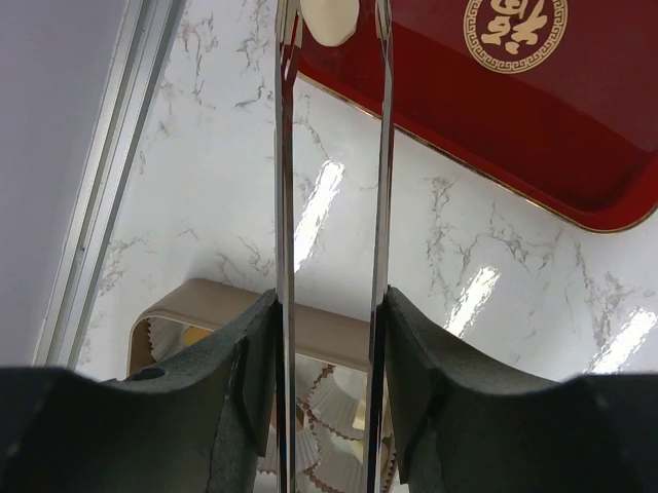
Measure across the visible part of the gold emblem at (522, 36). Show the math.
True span ~ 5.3 cm
Edges: (465, 36), (561, 36)
Span in pixels = 561 - 465 = 96 px
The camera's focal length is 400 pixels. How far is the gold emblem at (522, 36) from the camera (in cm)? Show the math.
Depth = focal length * true span / span in pixels = 400 * 5.3 / 96 = 22.1 cm
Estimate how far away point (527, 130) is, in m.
0.24
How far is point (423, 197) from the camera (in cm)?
26.0
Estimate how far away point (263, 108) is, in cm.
25.8
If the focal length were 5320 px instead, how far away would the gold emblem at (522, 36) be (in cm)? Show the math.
Depth = focal length * true span / span in pixels = 5320 * 5.3 / 96 = 293.7 cm
